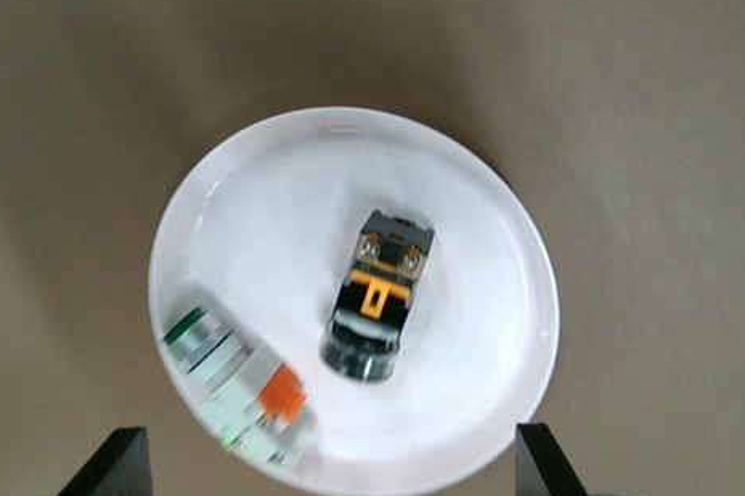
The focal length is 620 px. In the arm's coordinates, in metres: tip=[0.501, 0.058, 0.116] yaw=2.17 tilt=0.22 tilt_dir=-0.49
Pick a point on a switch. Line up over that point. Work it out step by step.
Switch: pixel (378, 296)
Spot straight below the gripper: (385, 314)
Error right in the picture ≈ -0.004 m
Error up in the picture ≈ 0.007 m
Picture right, in the arm's axes = (cos(yaw), sin(yaw)) = (cos(2.17), sin(2.17)) = (-0.564, 0.826)
Picture up, in the arm's axes = (-sin(yaw), cos(yaw)) = (-0.826, -0.564)
Move = error right × picture right + error up × picture up = -0.004 × (-0.564, 0.826) + 0.007 × (-0.826, -0.564) = (-0.004, -0.007) m
New position = tip + move = (0.501, 0.058) + (-0.004, -0.007) = (0.497, 0.051) m
Distance to move = √((-0.004)² + (-0.007)²) = 0.008 m
Already lined up (within 0.02 m)? 0.008 < 0.02, so yes
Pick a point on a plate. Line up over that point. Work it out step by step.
Plate: pixel (482, 302)
Spot straight below the gripper: (385, 314)
Error right in the picture ≈ 0.038 m
Error up in the picture ≈ -0.005 m
Picture right, in the arm's axes = (cos(yaw), sin(yaw)) = (cos(2.17), sin(2.17)) = (-0.564, 0.826)
Picture up, in the arm's axes = (-sin(yaw), cos(yaw)) = (-0.826, -0.564)
Move = error right × picture right + error up × picture up = 0.038 × (-0.564, 0.826) + (-0.005) × (-0.826, -0.564) = (-0.017, 0.034) m
New position = tip + move = (0.501, 0.058) + (-0.017, 0.034) = (0.484, 0.092) m
Distance to move = √((-0.017)² + 0.034²) = 0.038 m
Already lined up (within 0.02 m)? 0.038 ≥ 0.02, so no
